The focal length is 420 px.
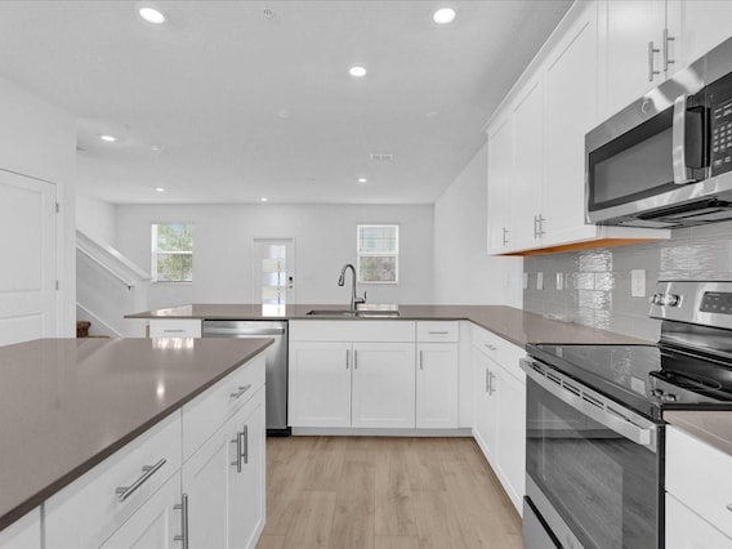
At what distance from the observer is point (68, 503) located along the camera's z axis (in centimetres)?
66

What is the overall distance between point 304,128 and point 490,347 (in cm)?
267

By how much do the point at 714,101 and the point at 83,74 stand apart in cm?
362

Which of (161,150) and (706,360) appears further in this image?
(161,150)

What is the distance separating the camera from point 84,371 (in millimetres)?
1268

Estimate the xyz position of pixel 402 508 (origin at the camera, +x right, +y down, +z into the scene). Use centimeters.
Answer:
(19, 121, 217)

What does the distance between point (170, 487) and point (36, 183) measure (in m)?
3.69

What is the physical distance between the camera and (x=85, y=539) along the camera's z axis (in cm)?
70

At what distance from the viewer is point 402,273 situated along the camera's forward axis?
27.3 ft

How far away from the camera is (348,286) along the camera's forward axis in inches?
327

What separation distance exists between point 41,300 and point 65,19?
7.68ft

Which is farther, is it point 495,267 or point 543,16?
point 495,267

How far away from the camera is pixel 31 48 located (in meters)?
2.70

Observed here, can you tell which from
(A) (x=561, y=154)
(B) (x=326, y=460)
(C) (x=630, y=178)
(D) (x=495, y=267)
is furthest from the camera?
(D) (x=495, y=267)

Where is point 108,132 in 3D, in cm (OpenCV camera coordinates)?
(-252, -140, 421)

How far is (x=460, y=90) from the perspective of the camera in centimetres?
308

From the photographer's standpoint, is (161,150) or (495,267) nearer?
(495,267)

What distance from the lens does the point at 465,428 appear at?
3.08 m

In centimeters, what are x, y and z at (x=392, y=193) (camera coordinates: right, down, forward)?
(46, -137, 716)

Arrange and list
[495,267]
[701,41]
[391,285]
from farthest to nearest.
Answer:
[391,285]
[495,267]
[701,41]

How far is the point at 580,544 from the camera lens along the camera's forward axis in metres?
1.22

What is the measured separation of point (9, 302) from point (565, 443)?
3.97 meters

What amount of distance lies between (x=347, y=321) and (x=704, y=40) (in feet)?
7.98
